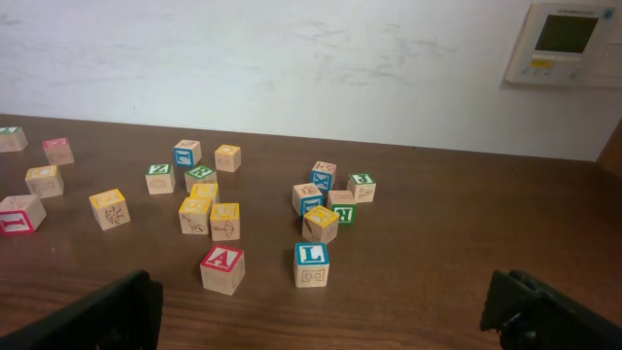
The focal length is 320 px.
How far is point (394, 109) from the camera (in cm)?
60.5
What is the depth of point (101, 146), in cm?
53.5
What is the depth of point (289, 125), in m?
0.625
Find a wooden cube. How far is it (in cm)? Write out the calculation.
Location: (224, 267)
Edges: (216, 290), (228, 247)
Apparent size = sqrt((228 - 216)**2 + (290 - 247)**2) = 45 px
Real size ~ 4.0 cm
Depth = focal length * real size / apparent size = 320 * 4.0 / 45 = 28.4 cm
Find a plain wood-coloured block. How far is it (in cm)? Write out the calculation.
Location: (44, 180)
Edges: (42, 167), (47, 196)
Apparent size = sqrt((47 - 42)**2 + (196 - 167)**2) = 29 px
Real size ~ 3.7 cm
Depth = focal length * real size / apparent size = 320 * 3.7 / 29 = 40.8 cm
